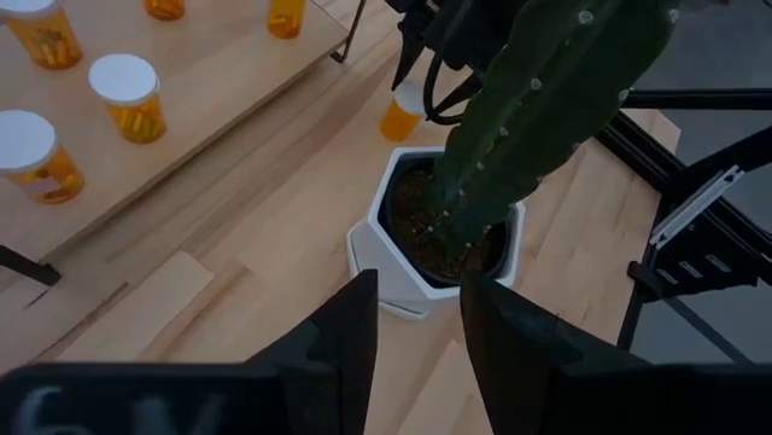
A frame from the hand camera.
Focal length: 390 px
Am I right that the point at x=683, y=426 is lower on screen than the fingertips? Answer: Yes.
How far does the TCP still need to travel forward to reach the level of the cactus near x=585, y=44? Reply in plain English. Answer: Depth-wise, along the approach, the cactus lies in front of the fingers by 7.8cm.
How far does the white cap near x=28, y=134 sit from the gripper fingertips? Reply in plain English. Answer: The gap from the gripper tips to the white cap near x=28, y=134 is around 30.6cm.
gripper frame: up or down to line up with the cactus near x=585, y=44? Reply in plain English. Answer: For pointing at the cactus near x=585, y=44, the required vertical shift in the gripper's own frame is up.
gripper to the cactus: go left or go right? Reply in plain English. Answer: For alignment with the cactus, the direction of travel is right.
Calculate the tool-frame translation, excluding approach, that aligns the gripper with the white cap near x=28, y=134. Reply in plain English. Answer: To line the gripper up with the white cap near x=28, y=134 in its own frame, it should move 25.5cm to the left and 2.1cm up.
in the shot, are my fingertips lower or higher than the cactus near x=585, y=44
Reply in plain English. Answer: The fingertips are lower in the shot.
